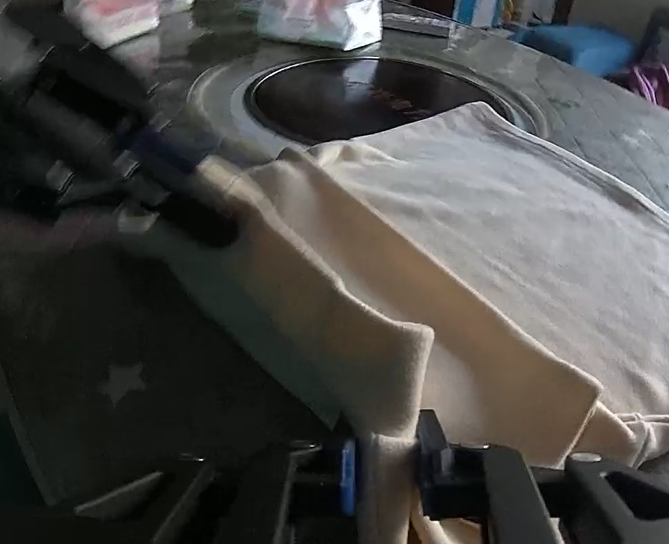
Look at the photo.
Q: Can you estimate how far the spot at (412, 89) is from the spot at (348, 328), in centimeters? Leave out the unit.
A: 37.8
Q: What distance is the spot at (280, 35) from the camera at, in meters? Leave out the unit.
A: 0.544
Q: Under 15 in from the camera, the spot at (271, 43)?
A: No.
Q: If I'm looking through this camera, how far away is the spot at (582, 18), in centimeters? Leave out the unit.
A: 178.4
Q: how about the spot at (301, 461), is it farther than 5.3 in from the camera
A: No.
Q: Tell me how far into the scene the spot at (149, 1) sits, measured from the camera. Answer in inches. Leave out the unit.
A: 22.7
